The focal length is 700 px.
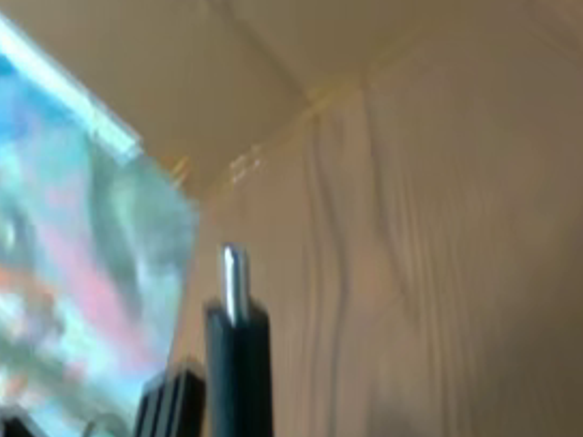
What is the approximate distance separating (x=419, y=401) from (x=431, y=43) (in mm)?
447

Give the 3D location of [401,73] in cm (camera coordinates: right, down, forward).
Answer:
(11.1, -14.8, 73.9)

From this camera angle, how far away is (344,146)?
719 millimetres

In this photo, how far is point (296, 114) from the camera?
2.839ft

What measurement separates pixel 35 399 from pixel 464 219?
3.000ft

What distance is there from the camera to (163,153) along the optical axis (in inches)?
35.50

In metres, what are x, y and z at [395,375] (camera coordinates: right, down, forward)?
(0.064, 0.098, 0.435)

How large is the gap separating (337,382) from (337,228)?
0.18m

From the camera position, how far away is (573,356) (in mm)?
358

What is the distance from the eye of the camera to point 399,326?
46.5cm

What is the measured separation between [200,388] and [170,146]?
407 millimetres

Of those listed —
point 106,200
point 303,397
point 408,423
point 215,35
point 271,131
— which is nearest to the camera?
point 408,423

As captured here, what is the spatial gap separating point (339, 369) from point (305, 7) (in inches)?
18.33

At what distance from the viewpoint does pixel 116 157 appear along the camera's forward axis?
91.1 cm

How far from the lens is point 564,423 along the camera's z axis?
33.4 cm

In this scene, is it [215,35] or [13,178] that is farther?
[13,178]

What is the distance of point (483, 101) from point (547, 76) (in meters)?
0.05

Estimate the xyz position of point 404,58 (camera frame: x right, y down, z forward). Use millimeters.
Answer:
(117, -168, 761)

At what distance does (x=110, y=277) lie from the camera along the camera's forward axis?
101.2 centimetres

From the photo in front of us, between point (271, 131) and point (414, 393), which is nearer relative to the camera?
point (414, 393)

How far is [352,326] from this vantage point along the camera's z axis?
50.0 centimetres

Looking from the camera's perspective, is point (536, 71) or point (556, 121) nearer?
point (556, 121)

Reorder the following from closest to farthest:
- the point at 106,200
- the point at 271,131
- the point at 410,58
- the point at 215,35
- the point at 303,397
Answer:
the point at 303,397
the point at 410,58
the point at 215,35
the point at 271,131
the point at 106,200
